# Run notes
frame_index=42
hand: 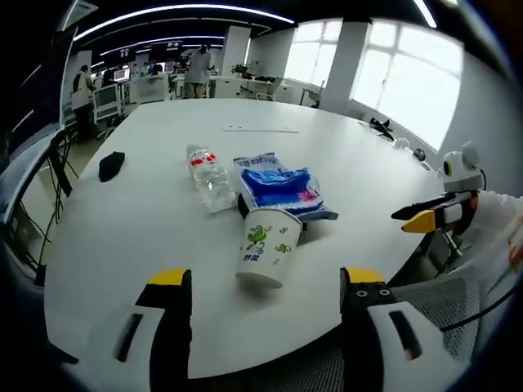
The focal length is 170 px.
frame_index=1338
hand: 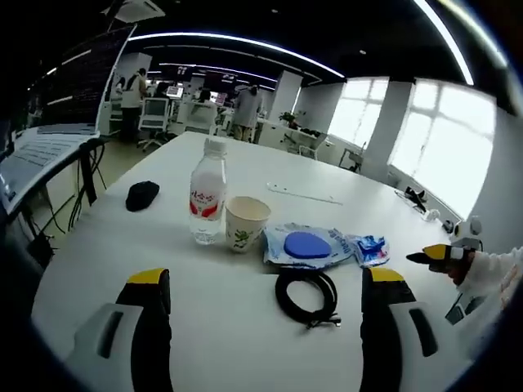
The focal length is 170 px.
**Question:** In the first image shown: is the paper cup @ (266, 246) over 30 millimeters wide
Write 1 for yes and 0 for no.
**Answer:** 1

